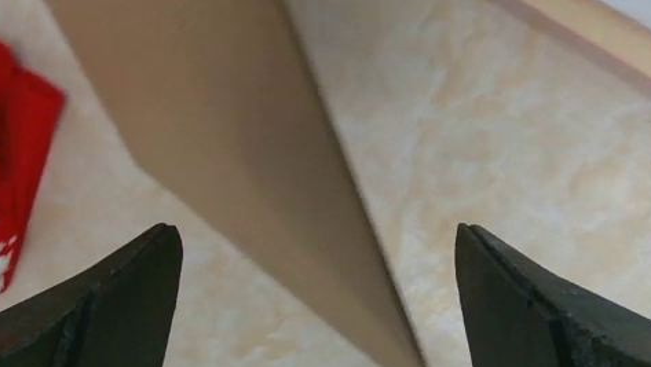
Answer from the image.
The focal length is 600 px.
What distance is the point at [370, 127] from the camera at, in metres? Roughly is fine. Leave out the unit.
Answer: 0.37
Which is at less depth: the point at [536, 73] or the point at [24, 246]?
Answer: point at [536, 73]
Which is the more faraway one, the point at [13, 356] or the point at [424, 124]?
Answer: point at [424, 124]
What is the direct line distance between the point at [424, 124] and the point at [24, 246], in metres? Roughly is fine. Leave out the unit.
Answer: 0.35
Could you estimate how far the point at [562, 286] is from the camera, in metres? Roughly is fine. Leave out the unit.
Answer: 0.10
